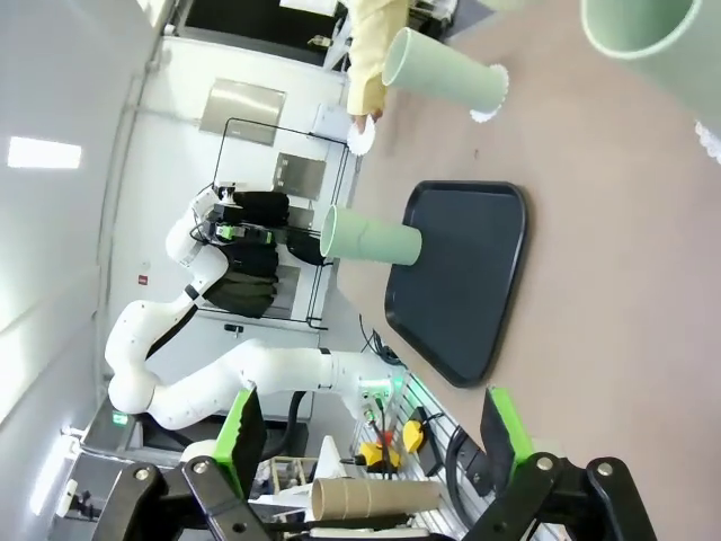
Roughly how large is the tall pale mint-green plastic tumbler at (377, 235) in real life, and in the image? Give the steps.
Actual size ≈ 16.8 cm
Edge pixels: (322, 230), (421, 240)
Size in the image = √((421 − 322)² + (240 − 230)²) = 100 px
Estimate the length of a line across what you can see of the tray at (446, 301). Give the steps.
Actual size ≈ 26.1 cm
Edge pixels: (432, 364), (477, 183)
Size in the image = √((477 − 432)² + (364 − 183)²) = 187 px
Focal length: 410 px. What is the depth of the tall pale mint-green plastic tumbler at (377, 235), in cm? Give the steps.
Distance from the camera = focal length × actual size / size in the image = 410 × 16.8 / 100 = 68.9 cm
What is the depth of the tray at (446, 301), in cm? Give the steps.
Distance from the camera = focal length × actual size / size in the image = 410 × 26.1 / 187 = 57.2 cm
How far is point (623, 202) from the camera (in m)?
0.311
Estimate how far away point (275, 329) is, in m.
4.424
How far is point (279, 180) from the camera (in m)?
4.178
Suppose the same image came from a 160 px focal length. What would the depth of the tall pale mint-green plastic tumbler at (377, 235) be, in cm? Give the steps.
Distance from the camera = focal length × actual size / size in the image = 160 × 16.8 / 100 = 26.9 cm
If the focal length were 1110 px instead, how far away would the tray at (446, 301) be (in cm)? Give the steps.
Distance from the camera = focal length × actual size / size in the image = 1110 × 26.1 / 187 = 154.9 cm
